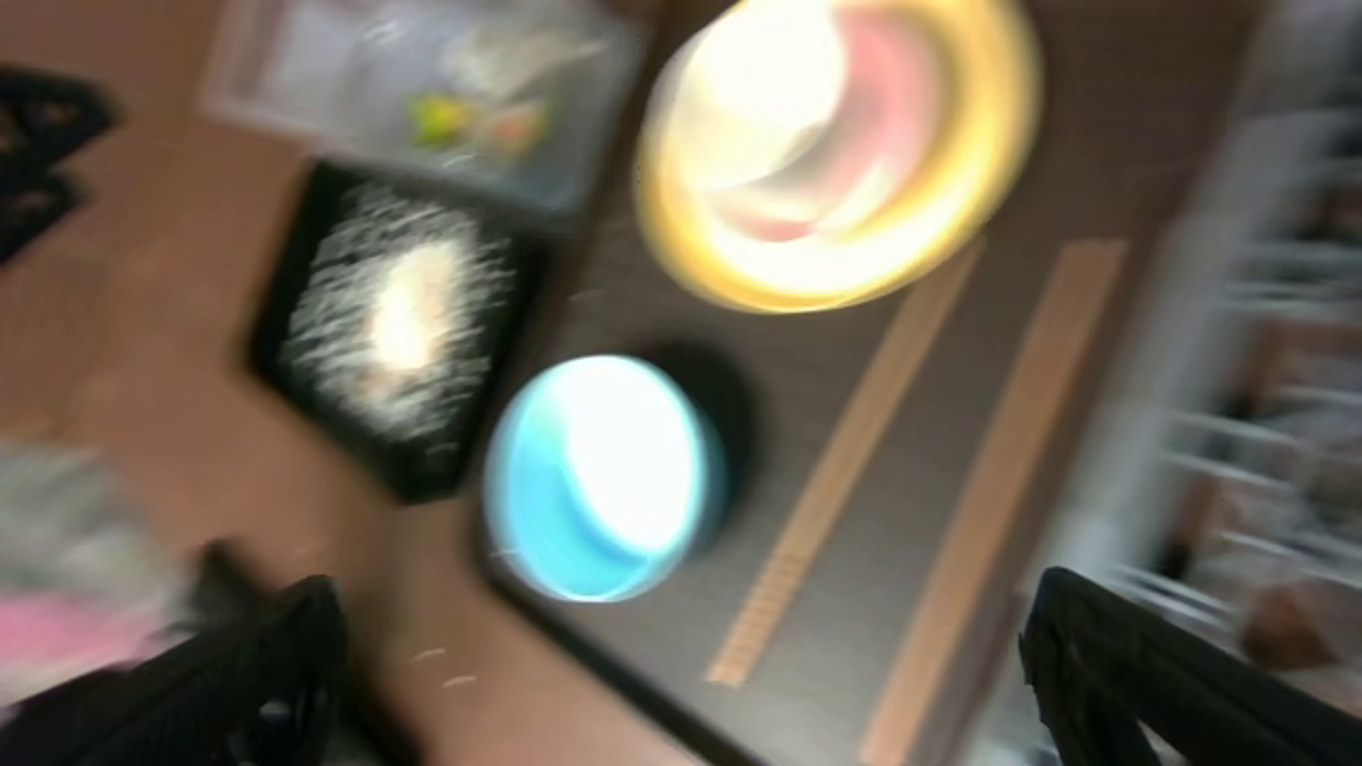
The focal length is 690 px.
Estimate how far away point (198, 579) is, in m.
0.566
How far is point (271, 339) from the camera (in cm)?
59.4
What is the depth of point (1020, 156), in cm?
30.3
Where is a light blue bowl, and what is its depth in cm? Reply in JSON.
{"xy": [599, 460], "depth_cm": 39.4}
